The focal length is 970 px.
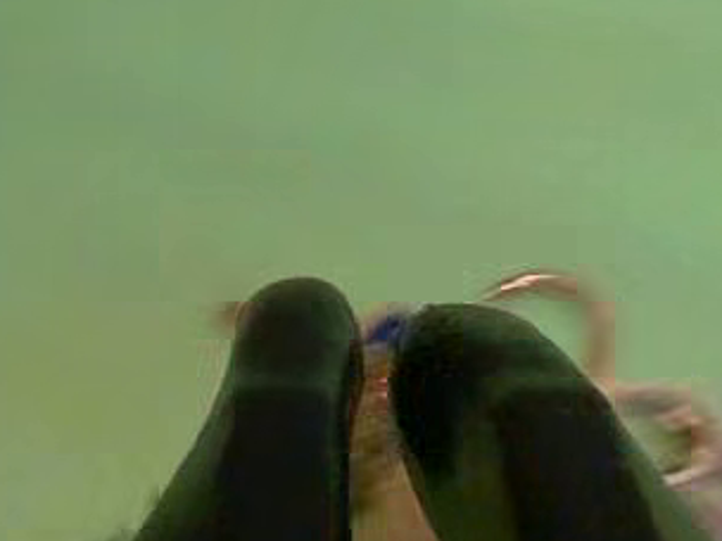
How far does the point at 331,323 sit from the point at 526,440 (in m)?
0.026

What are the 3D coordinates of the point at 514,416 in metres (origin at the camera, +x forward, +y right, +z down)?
(0.076, 0.012, 0.011)

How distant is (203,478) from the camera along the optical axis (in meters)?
0.069

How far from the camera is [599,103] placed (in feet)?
0.678

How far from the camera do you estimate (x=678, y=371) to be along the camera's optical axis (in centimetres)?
17.6

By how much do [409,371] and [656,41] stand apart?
0.139 m

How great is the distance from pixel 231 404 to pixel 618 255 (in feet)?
0.418

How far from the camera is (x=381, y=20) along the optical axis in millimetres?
229

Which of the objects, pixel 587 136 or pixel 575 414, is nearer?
pixel 575 414

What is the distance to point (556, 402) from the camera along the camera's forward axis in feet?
0.250

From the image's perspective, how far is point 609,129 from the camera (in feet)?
0.666

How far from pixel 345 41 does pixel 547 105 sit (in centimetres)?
5.1

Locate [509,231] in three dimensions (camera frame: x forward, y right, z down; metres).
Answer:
(0.196, 0.030, -0.008)

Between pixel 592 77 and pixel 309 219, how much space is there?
2.67 inches

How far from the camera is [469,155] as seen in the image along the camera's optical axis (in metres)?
0.206

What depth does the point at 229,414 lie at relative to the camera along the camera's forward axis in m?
0.076

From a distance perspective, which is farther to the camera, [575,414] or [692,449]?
[692,449]

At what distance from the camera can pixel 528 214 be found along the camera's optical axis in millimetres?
197

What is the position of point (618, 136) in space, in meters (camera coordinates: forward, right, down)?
(0.201, 0.053, -0.027)
